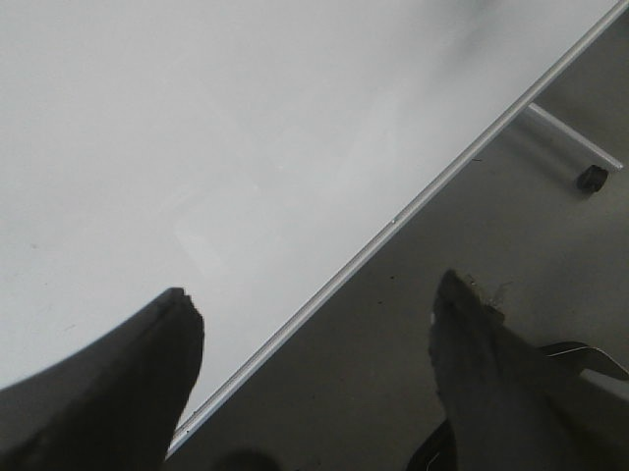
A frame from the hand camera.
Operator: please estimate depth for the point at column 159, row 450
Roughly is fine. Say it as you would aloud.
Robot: ten centimetres
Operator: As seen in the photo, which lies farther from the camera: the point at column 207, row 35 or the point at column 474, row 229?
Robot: the point at column 474, row 229
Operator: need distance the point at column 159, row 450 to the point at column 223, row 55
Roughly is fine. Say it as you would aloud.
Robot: twenty-nine centimetres
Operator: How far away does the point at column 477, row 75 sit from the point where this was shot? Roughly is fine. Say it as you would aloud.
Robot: forty-eight centimetres
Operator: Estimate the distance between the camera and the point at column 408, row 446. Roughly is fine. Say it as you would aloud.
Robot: one hundred four centimetres
